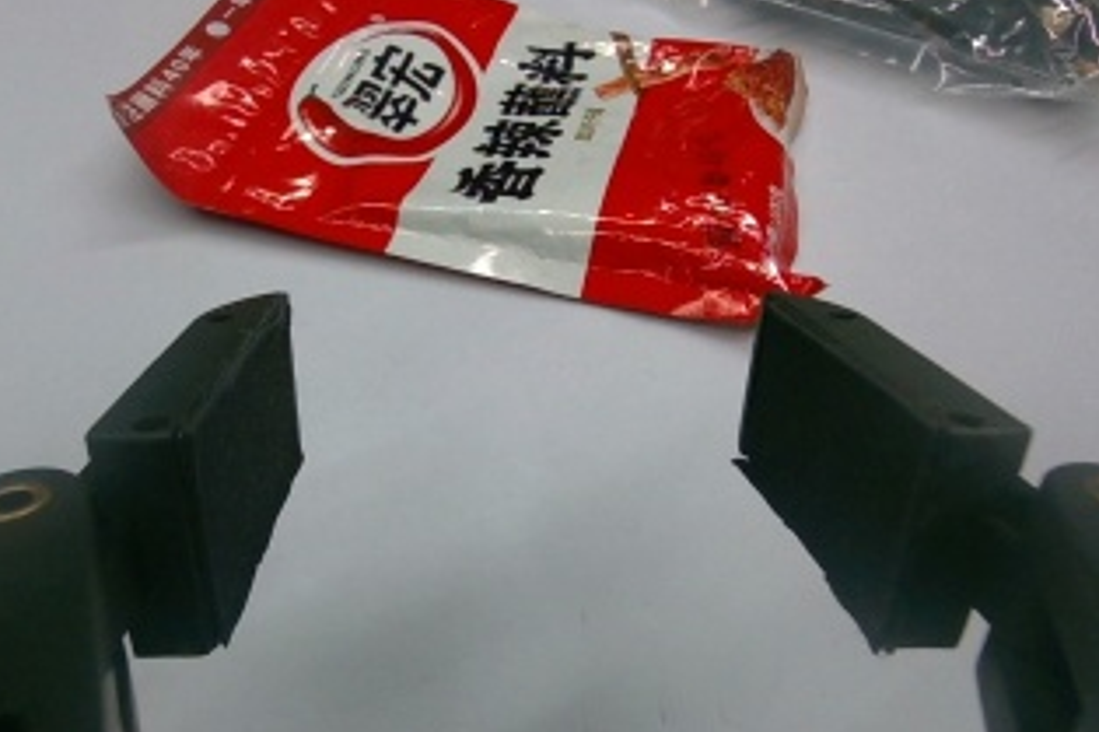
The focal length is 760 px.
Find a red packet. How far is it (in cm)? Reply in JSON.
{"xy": [467, 131], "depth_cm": 26.0}
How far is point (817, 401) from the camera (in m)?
0.094
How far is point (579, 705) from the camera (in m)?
0.148
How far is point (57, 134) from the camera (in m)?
0.267
